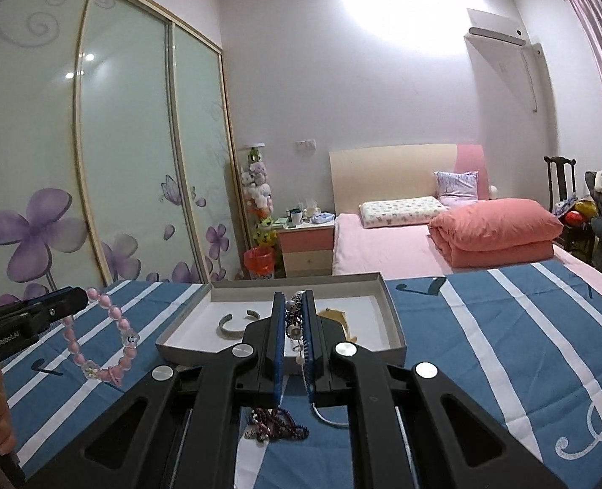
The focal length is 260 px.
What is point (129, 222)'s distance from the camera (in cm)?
109.7

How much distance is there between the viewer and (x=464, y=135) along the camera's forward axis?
1.895 metres

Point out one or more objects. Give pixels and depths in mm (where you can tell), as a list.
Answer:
- dark beaded strand (296, 314)
- silver cuff (237, 323): 403 mm
- striped blue cover (484, 340): 265 mm

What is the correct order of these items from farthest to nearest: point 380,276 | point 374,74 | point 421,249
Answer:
point 374,74 > point 421,249 > point 380,276

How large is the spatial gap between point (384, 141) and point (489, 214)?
1.296m

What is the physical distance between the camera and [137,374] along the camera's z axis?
0.281 meters

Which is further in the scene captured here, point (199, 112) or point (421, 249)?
point (199, 112)

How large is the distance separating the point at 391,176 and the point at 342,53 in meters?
1.219

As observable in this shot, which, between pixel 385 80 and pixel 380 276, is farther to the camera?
pixel 385 80

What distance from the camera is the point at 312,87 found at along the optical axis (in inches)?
79.32

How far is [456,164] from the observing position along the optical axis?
6.308 feet

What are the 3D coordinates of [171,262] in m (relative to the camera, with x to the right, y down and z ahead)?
(-0.775, 0.112, 1.429)

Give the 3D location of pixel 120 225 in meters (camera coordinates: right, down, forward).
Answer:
(-0.867, -0.083, 1.038)

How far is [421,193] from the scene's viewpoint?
2.051m

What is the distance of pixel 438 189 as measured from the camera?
1.960m

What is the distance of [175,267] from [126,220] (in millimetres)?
470

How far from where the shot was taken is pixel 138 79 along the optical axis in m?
1.043

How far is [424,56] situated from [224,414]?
2.695m
